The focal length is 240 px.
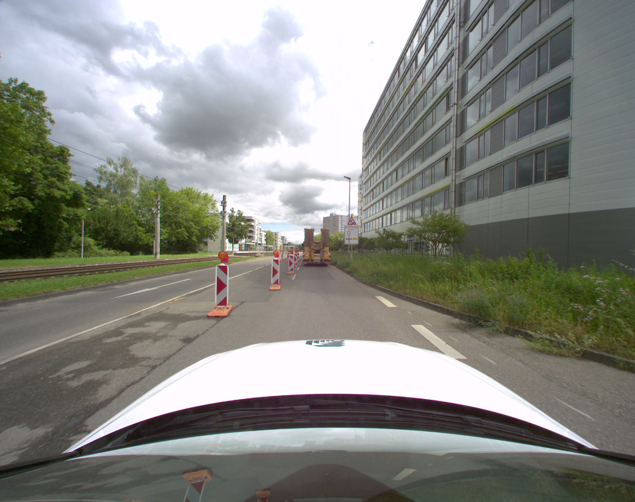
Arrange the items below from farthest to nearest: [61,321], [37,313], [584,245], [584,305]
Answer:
[584,245]
[37,313]
[61,321]
[584,305]

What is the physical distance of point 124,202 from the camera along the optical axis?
4316 cm

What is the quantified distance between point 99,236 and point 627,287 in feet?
174

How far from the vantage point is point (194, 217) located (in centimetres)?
5714

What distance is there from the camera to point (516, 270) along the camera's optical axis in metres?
6.05

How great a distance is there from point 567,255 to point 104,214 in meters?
54.9

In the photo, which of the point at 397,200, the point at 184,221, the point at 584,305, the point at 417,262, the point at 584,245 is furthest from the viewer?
the point at 184,221

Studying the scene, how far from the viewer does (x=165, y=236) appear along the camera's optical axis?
47.6 m

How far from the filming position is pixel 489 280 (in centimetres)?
567

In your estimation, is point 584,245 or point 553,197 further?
point 553,197

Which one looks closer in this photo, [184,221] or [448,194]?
[448,194]

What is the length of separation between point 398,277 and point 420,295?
2.43 metres

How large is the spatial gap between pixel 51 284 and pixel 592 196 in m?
24.2

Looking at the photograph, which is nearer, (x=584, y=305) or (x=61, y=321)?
(x=584, y=305)

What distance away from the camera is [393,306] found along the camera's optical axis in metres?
6.42

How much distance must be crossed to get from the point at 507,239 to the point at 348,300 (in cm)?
1560

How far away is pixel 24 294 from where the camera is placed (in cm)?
691

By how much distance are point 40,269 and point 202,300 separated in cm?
1827

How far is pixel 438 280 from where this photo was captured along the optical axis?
7115 millimetres

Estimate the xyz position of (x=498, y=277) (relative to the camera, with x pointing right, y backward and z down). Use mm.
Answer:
(4010, -5404, 625)

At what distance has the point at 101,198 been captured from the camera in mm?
46439

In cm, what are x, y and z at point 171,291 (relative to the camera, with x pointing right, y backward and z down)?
(-558, -881, 152)

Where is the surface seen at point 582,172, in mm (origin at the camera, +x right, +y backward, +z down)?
(14031, -12804, -4098)
